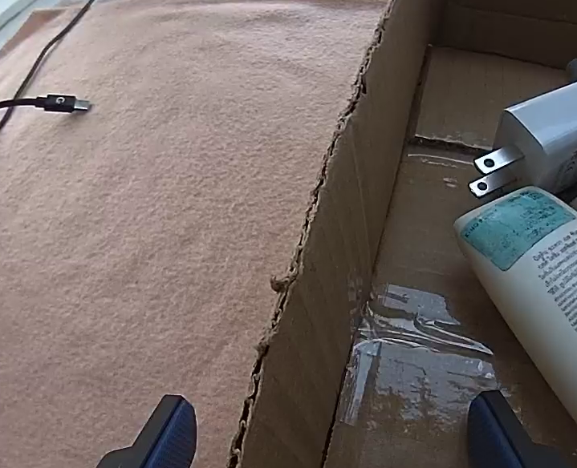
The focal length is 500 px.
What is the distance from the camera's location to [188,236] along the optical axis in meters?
0.178

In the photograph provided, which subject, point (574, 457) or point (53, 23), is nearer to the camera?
point (574, 457)

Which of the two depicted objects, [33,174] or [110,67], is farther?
[110,67]

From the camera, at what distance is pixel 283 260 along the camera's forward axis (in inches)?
6.49

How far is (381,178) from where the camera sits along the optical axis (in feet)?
0.490

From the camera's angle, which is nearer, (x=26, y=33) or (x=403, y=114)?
(x=403, y=114)

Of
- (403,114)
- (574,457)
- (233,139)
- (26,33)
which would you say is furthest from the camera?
(26,33)

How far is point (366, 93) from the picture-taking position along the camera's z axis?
0.121 meters

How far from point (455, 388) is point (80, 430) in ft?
0.372

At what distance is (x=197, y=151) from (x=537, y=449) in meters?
0.170

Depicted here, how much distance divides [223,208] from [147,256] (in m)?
0.033

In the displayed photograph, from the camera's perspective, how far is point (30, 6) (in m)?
0.359

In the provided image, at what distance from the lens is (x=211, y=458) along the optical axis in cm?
12.7

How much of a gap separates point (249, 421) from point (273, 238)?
105 millimetres

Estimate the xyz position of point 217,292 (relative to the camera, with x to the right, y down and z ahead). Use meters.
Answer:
(-0.024, 0.019, 0.161)

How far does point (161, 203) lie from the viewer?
0.190 meters

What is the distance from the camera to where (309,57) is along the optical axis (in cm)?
24.0

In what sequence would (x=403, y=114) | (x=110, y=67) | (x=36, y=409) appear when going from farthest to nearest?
(x=110, y=67) > (x=403, y=114) > (x=36, y=409)

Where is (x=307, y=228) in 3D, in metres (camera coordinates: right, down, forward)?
(0.004, -0.001, 0.091)

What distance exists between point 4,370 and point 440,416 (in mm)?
147

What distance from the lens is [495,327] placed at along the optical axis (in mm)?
134

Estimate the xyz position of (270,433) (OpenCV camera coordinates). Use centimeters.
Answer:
(-0.3, 3.3, 7.8)

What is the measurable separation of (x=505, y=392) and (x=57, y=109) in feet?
0.797
